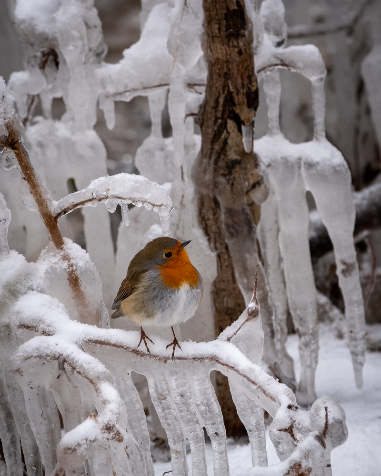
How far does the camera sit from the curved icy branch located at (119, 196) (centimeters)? Approx. 66.4 centimetres.
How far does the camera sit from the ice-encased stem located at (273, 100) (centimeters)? Approx. 96.6 centimetres.
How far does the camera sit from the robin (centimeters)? Approx. 69.5 centimetres.
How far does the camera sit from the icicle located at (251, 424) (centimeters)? Approx. 65.6 centimetres.
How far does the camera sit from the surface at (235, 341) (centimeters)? Approx. 67.2 centimetres.
